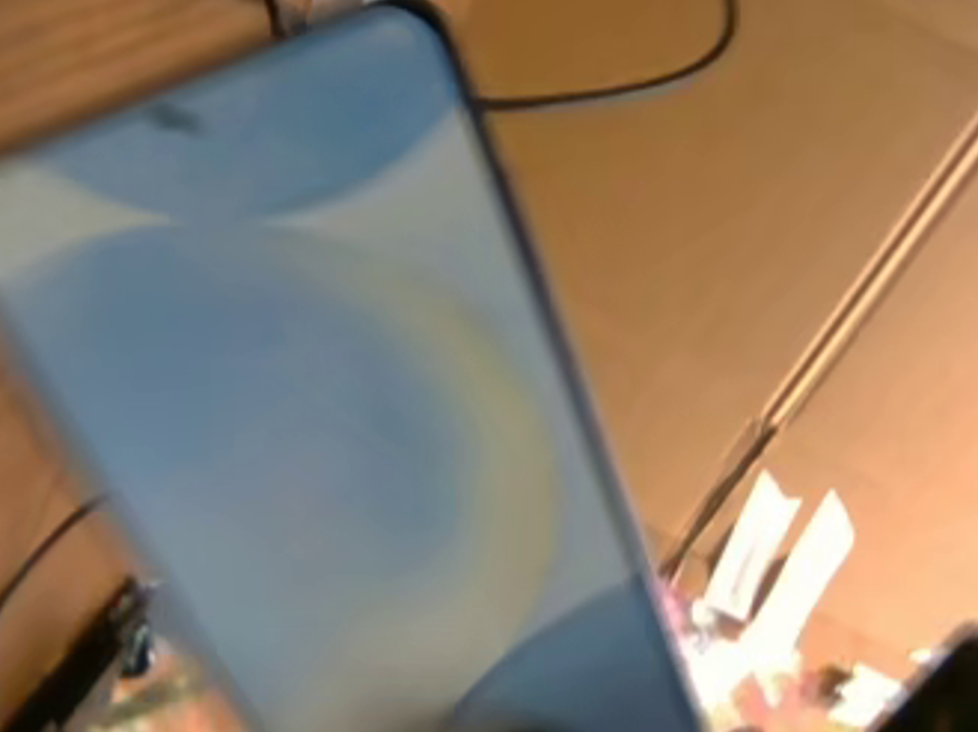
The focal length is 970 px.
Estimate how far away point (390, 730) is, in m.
0.173
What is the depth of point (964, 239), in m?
0.851
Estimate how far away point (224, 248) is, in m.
0.138
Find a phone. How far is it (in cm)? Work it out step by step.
Position in the image: (239, 260)
Opposite edges: (141, 556), (577, 374)
Apparent size = sqrt((577 - 141)**2 + (556 - 374)**2) = 472 px
Actual size ~ 7.4 cm
Depth = focal length * actual size / apparent size = 970 * 7.4 / 472 = 15.2 cm
